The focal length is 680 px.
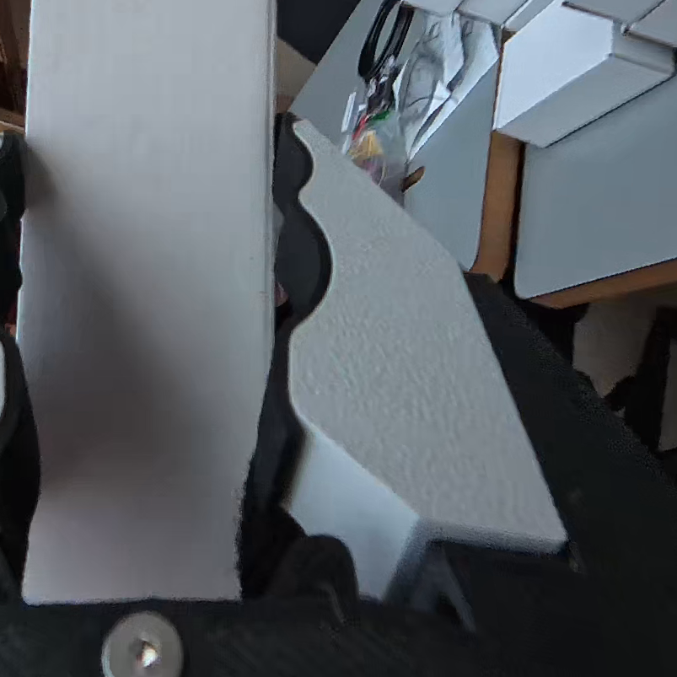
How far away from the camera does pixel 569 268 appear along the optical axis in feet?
2.12

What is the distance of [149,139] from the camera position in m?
0.13

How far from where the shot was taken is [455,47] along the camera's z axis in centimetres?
79.0

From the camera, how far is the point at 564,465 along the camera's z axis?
81 millimetres

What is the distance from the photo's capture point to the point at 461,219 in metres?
0.76
